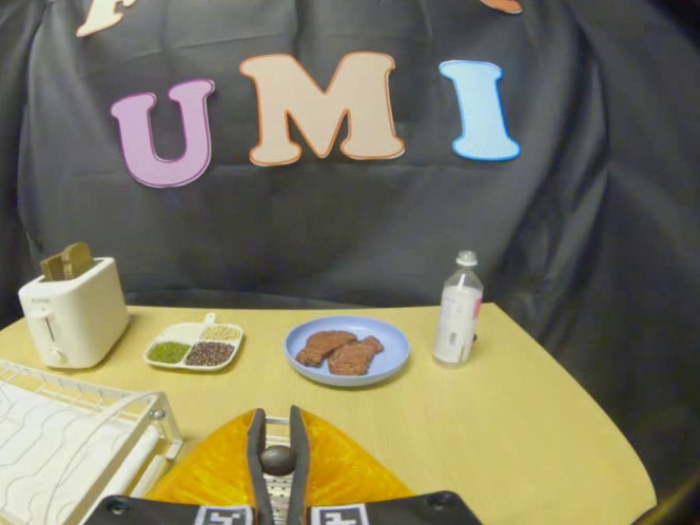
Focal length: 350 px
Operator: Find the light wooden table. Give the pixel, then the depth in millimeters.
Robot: (494, 433), 347 mm
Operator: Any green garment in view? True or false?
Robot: False.
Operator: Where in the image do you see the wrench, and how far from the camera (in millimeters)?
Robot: I don't see a wrench.
